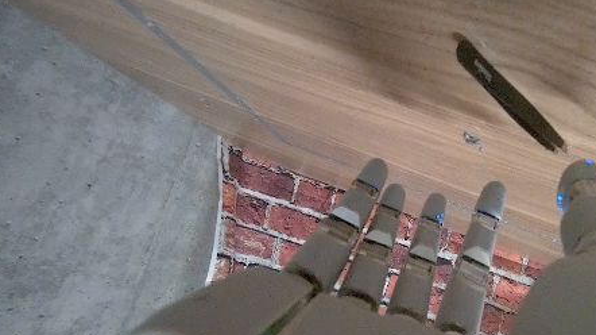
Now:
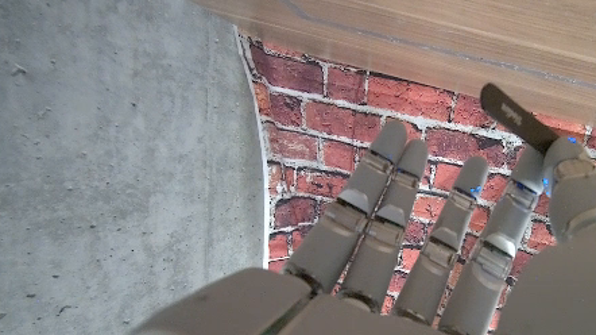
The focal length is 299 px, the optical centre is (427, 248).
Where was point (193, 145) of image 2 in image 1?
[140, 229]
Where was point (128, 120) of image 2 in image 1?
[76, 199]
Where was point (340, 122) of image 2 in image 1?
[302, 226]
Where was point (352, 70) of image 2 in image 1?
[322, 185]
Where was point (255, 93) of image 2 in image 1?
[223, 192]
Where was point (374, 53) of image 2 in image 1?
[344, 177]
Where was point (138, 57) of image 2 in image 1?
[112, 147]
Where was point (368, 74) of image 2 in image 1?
[336, 191]
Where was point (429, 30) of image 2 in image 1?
[388, 168]
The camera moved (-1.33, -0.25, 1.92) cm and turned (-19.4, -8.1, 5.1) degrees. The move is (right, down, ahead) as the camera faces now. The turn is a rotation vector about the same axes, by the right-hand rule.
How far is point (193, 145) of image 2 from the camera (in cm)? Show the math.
Same point in image 1: (140, 229)
Lens distortion: small, but non-square pixels can throw off triangulation
Depth ≈ 51.7 cm
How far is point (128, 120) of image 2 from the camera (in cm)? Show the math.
Same point in image 1: (76, 199)
Lens distortion: small, but non-square pixels can throw off triangulation
Depth ≈ 41.3 cm
